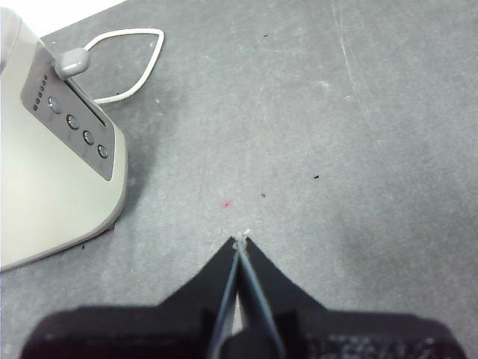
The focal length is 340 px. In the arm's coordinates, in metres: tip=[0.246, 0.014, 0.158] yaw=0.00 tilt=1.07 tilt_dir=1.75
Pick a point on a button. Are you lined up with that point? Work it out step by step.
Button: at (54, 104)
Going straight down, the gripper lands at: (304, 334)
Offset right in the image ≈ -0.165 m
Offset up in the image ≈ 0.153 m
Image right, in the arm's axes = (cos(yaw), sin(yaw)) = (cos(0.00), sin(0.00)) = (1.000, 0.000)
Image up, in the arm's axes = (-sin(yaw), cos(yaw)) = (0.000, 1.000)
Move = offset right × image right + offset up × image up = -0.165 × (1.000, 0.000) + 0.153 × (0.000, 1.000) = (-0.165, 0.153) m
Target = tip + move = (0.246, 0.014) + (-0.165, 0.153) = (0.081, 0.167) m
Length of the move = √((-0.165)² + 0.153²) = 0.225 m
Lined up (within 0.02 m)? 0.225 ≥ 0.02, so no
